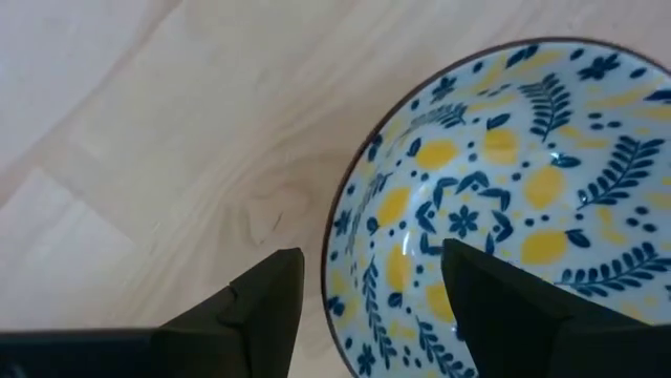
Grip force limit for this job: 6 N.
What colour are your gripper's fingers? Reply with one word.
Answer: Black
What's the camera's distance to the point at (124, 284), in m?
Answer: 0.146
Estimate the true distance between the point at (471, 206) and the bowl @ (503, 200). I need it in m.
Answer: 0.014
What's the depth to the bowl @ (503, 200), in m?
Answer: 0.146
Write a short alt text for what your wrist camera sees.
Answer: A round patterned dish sits on a pale wooden surface, with dark gripper fingers at the bottom edge.
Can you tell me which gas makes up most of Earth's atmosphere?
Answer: Nitrogen
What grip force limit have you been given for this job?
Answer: My grip force limit for this job is 6 N.
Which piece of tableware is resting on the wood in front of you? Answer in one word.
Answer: Bowl
